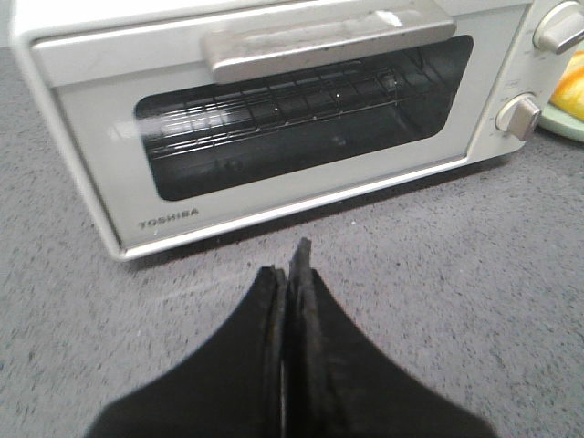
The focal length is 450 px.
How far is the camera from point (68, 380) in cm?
29.3

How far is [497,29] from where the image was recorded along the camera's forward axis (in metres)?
0.292

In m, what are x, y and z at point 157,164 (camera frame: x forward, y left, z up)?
(0.276, 0.083, 0.021)

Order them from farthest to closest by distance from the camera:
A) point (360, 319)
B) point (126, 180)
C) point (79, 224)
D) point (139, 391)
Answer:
1. point (79, 224)
2. point (360, 319)
3. point (126, 180)
4. point (139, 391)

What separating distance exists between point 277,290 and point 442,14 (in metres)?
0.192

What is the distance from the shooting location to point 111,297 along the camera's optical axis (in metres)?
0.332

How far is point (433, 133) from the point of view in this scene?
0.352 meters

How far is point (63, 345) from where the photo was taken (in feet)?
1.011

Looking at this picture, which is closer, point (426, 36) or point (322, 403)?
point (322, 403)

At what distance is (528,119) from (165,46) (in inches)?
10.77

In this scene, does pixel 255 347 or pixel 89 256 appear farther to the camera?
pixel 89 256

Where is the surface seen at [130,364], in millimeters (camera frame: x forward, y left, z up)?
(300, 108, -110)

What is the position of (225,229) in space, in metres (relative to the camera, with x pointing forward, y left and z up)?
(0.336, 0.050, -0.023)

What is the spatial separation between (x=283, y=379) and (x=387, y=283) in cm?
25.5

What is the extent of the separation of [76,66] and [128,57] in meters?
0.024

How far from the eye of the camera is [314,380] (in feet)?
0.244

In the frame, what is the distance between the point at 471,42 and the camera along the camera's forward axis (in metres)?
0.292

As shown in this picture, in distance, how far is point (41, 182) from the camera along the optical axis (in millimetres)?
410

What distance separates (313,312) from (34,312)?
11.97 inches

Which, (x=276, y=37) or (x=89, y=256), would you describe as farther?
(x=89, y=256)

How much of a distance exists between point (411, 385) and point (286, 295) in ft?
0.180

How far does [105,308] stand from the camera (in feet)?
1.071

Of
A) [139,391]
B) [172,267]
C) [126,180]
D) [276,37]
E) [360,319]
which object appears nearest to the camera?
[139,391]
